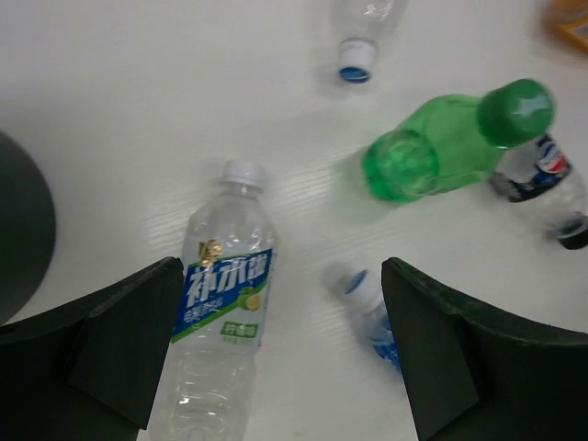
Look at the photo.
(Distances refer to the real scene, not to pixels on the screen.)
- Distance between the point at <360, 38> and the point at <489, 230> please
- 21.0 centimeters
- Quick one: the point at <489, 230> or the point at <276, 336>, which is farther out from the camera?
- the point at <489, 230>
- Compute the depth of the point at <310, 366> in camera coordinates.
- 29.9 centimeters
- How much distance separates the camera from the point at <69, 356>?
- 7.8 centimeters
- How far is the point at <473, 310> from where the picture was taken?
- 8.8 centimeters
